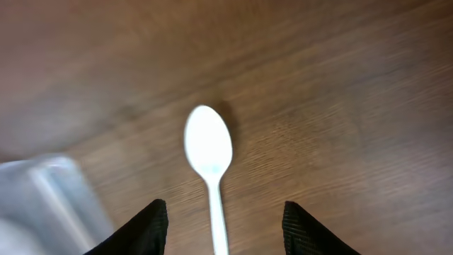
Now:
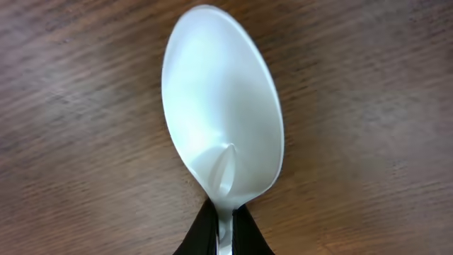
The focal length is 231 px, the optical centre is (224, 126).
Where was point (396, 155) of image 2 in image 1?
[317, 165]
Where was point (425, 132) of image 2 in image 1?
[328, 154]
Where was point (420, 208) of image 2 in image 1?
[340, 196]
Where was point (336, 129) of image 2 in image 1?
[286, 152]
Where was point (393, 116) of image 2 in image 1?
[310, 146]
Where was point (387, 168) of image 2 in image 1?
[315, 172]
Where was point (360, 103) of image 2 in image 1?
[294, 141]
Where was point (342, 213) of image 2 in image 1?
[299, 197]
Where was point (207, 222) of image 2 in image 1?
on the gripper
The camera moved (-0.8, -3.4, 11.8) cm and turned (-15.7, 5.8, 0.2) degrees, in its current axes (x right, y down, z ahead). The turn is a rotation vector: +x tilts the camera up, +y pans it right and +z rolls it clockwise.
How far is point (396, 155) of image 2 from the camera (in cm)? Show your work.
Same point in image 1: (317, 165)
Lens distortion: small
Without the rotation = (317, 165) rotated by (15.7, -5.8, -0.2) degrees = (290, 101)
Disparity in x = 290 - 396 = -106 px
Pixels from centre = 290 - 224 = 66 px
Depth = (focal length × move right - pixels from centre × move ahead) / disparity = (231 × (-0.8) - 66 × 11.8) / (-106) = (-184.8 - 778.8) / (-106) = -963.6 / (-106) = 9.1 cm
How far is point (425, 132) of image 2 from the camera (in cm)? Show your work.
Same point in image 1: (328, 154)
Lens distortion: small
Without the rotation = (328, 154) rotated by (15.7, -5.8, -0.2) degrees = (301, 90)
Disparity in x = 301 - 425 = -124 px
Pixels from centre = 301 - 224 = 77 px
Depth = (focal length × move right - pixels from centre × move ahead) / disparity = (231 × (-0.8) - 77 × 11.8) / (-124) = (-184.8 - 908.6) / (-124) = -1093.4 / (-124) = 8.8 cm
